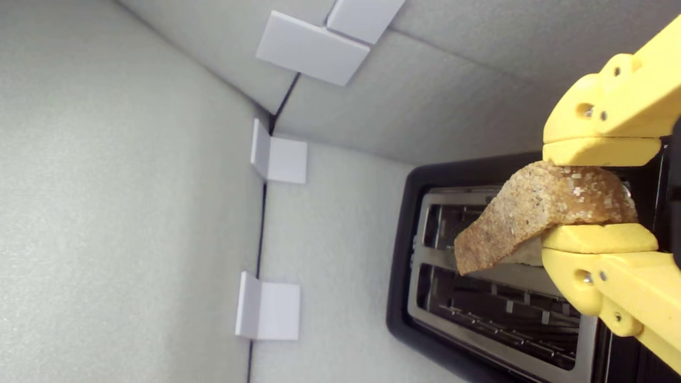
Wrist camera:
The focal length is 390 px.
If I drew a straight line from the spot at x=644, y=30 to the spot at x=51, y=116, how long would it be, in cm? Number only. 59.8
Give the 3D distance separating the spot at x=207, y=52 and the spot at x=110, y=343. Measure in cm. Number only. 32.5
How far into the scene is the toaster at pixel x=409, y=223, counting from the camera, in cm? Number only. 52.5
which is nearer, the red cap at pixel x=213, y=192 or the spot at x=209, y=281 Not in view.
